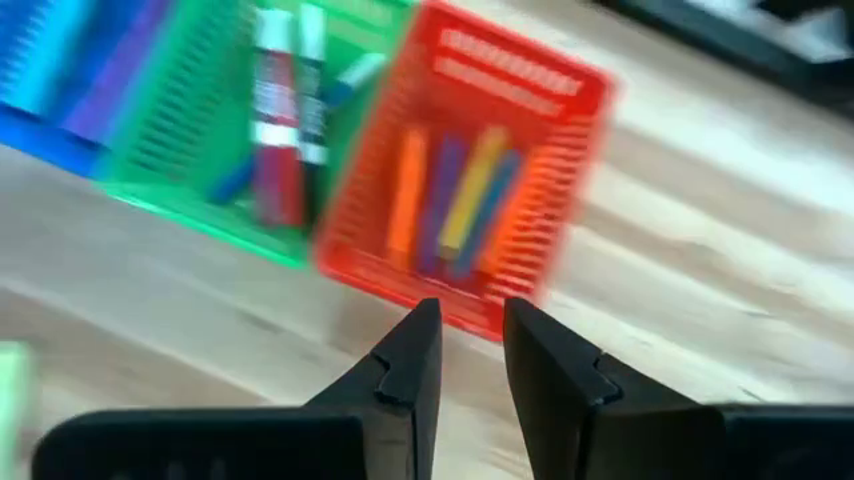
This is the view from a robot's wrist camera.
In the wrist camera image, what side-to-side and up-down translation aligns the tool tip with the blue marker at x=509, y=167 in centimetres?
Answer:
Right: 3 centimeters; up: 0 centimeters.
What's the distance from my viewpoint to the pale green marker at x=14, y=351 in centimetres?
Answer:
25 centimeters.
I want to know how far the red basket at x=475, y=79 is from the camera. Give it in centimetres.
Answer:
26 centimeters.
What is the lateral distance, with direction, from the gripper tips to the pale green marker at x=14, y=351 in centimetres?
Answer:
Left: 26 centimeters.
How far must the arm move sideways so the gripper is aligned with the yellow marker at x=490, y=146 in centimetres?
Answer:
Right: 2 centimeters.
I need the approach-axis distance from the fingertips to the yellow marker at x=490, y=146. Give it in centimetres.
Answer:
18 centimeters.
